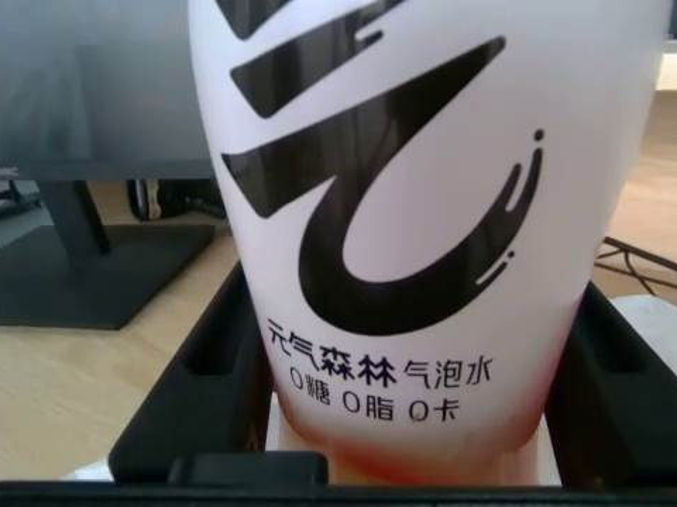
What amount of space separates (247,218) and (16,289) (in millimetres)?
474

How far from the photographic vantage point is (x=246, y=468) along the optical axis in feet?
0.200

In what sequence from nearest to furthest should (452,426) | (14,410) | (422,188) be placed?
(422,188) → (452,426) → (14,410)

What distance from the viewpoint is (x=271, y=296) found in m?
0.072

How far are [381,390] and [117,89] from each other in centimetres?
36.7

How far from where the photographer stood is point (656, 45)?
0.179 ft

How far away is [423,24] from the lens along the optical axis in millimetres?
47

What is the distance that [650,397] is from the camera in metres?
0.070

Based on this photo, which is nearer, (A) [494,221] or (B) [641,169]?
(A) [494,221]

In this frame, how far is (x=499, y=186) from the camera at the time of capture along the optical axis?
0.055 m

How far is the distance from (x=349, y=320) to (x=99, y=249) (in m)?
0.463

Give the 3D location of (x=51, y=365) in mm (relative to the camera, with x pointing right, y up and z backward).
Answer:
(-213, -84, -358)

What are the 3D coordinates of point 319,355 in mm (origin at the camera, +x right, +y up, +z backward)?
(-3, -16, -72)

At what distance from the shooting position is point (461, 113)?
0.166 feet

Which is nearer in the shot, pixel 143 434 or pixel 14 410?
pixel 143 434

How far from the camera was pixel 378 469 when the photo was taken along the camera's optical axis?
8.2 centimetres

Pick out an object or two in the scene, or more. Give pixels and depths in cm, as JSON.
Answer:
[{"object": "bottle", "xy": [411, 210], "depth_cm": 5.6}]

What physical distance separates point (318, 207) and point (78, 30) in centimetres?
39.1
